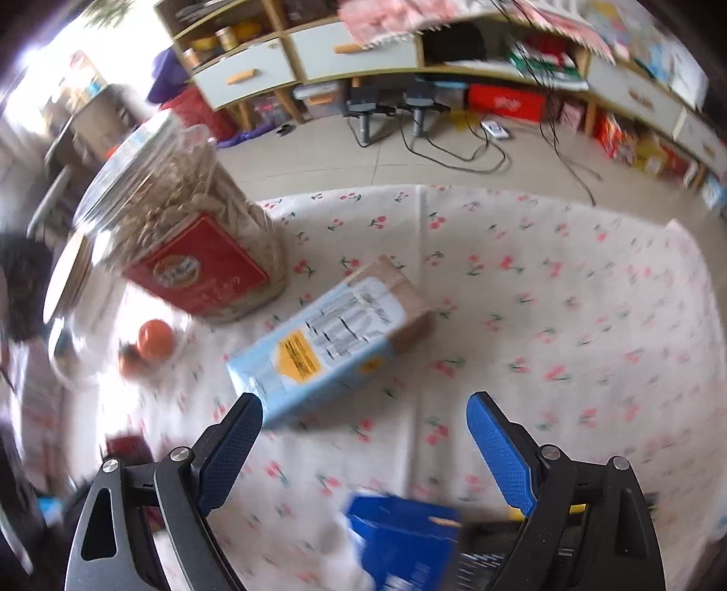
what depth is the light blue carton at (327,346) at
[inches] Tell me briefly. Approximately 5.6 inches.
Please verify whether the lens is less than 7 inches from the dark blue box at (405,541). Yep
For this image, determine the depth of point (162,239). [inches] Tell me briefly. Close to 4.5 inches.
Point (474,131) closer than 42 inches to the lens? Yep
How far is point (238,126) beyond point (545,250) as seen from the camera? [inches] Answer in a sentence. The gap is 28.7 inches.
Which one is less deep in the scene, point (323,473) or point (453,261)? Answer in a sentence. Point (323,473) is closest.
